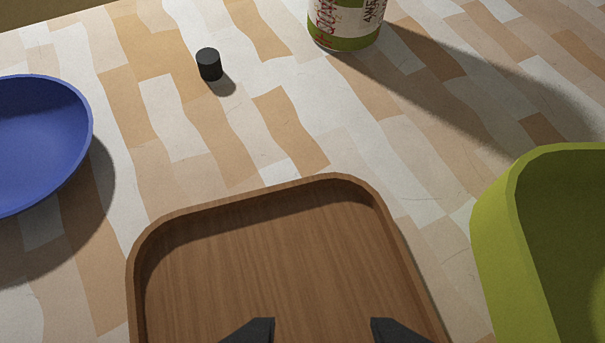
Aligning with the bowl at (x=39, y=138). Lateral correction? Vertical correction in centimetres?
left: 19.6 centimetres and up: 5.0 centimetres
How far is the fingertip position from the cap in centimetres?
approx. 21.6 centimetres
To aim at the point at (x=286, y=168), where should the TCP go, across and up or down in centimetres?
left: 1.8 centimetres and up: 2.9 centimetres
